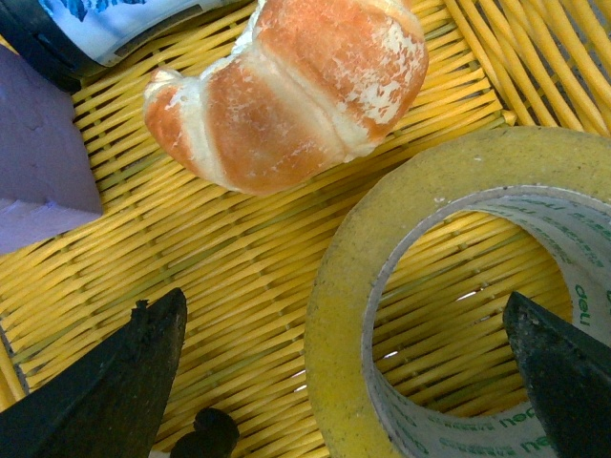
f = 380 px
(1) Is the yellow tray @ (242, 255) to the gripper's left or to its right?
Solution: The answer is left.
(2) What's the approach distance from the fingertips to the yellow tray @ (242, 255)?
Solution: Roughly 4.4 centimetres ahead of the tips.
